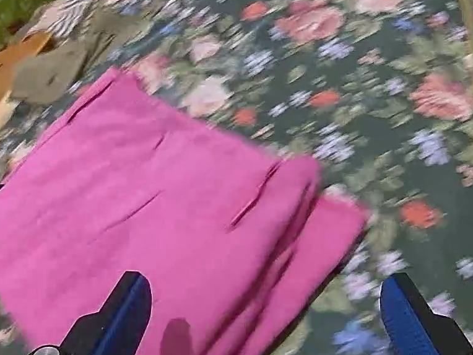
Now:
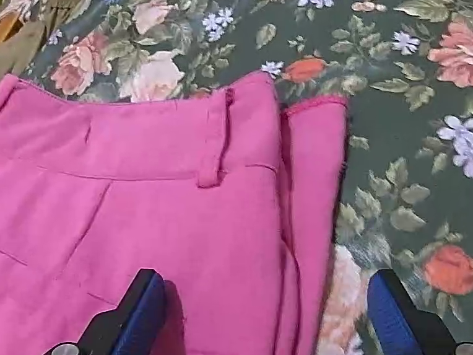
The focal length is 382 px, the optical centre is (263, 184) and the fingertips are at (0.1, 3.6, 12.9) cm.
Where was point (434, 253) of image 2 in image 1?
[406, 203]
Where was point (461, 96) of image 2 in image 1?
[428, 120]
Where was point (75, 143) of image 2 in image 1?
[145, 148]
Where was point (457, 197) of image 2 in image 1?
[422, 174]
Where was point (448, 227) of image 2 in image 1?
[416, 191]
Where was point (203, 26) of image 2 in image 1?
[246, 62]
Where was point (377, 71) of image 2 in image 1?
[374, 103]
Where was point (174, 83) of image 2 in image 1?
[222, 101]
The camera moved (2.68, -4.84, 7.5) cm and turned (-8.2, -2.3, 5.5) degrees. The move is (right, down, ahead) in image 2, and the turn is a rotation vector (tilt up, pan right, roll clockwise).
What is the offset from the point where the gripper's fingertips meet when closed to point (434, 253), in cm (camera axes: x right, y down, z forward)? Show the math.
Same point in image 1: (406, 203)
Lens distortion: noticeable, but triangulation still works here
Without the rotation = (406, 203) rotated by (8.2, 2.3, -5.5) degrees = (423, 133)
Disparity in y = 133 - 253 = -120 px
Pixels from centre = 133 - 184 = -51 px
Depth = (focal length * move down - pixels from centre * move ahead) / disparity = (382 * (-4.84) - (-51) * 7.5) / (-120) = (-1848.88 - (-382.5)) / (-120) = -1466.38 / (-120) = 12.2 cm
Right of the camera: about 5.9 cm
Down from the camera: about 2.4 cm
Offset = (right, down, depth) - fingertips = (5.9, 2.4, 12.2) - (0.1, 3.6, 12.9) = (5.8, -1.2, -0.7) cm
Would closing now pinch that exact spot? no
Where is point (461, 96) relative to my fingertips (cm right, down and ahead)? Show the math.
Same point in image 1: (428, 120)
Lens distortion: noticeable, but triangulation still works here
Without the rotation = (428, 120) rotated by (8.2, 2.3, -5.5) degrees = (443, 43)
Disparity in y = 43 - 96 = -53 px
Pixels from centre = 43 - 184 = -141 px
Depth = (focal length * move down - pixels from centre * move ahead) / disparity = (382 * (-4.84) - (-141) * 7.5) / (-53) = (-1848.88 - (-1057.5)) / (-53) = -791.38 / (-53) = 14.9 cm
Right of the camera: about 8.7 cm
Down from the camera: about -3.9 cm
Offset = (right, down, depth) - fingertips = (8.7, -3.9, 14.9) - (0.1, 3.6, 12.9) = (8.6, -7.5, 2.0) cm
Would closing now pinch that exact spot? no
